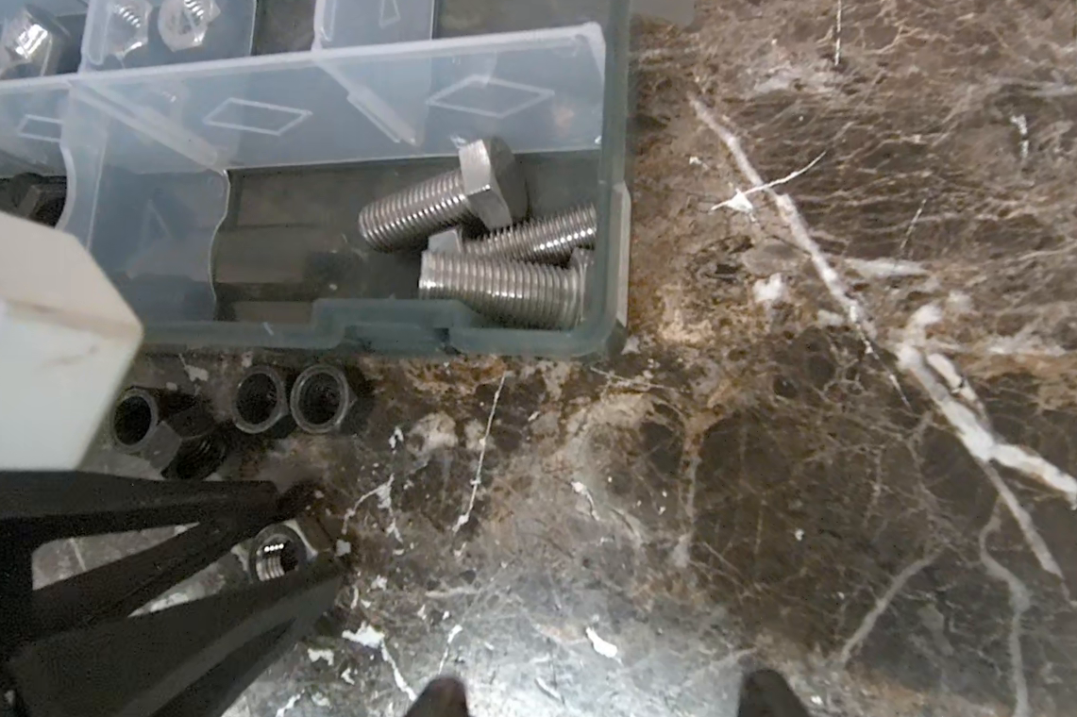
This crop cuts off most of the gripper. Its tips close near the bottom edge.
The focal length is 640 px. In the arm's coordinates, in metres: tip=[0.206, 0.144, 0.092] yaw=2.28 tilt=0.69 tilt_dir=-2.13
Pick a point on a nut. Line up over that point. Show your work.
Nut: pixel (278, 551)
Spot straight below the gripper: (671, 599)
Offset right in the picture ≈ -0.123 m
Offset up in the picture ≈ 0.010 m
Picture right, in the arm's axes = (cos(yaw), sin(yaw)) = (cos(2.28), sin(2.28)) = (-0.651, 0.759)
Picture up, in the arm's axes = (-sin(yaw), cos(yaw)) = (-0.759, -0.651)
Move = offset right * picture right + offset up * picture up = -0.123 * (-0.651, 0.759) + 0.010 * (-0.759, -0.651) = (0.072, -0.100) m
Goal = tip + move = (0.206, 0.144) + (0.072, -0.100) = (0.278, 0.044) m
Length of the move = sqrt(0.072^2 + (-0.100)^2) = 0.123 m
Lined up before moving (within 0.02 m)? 0.123 >= 0.02, so no
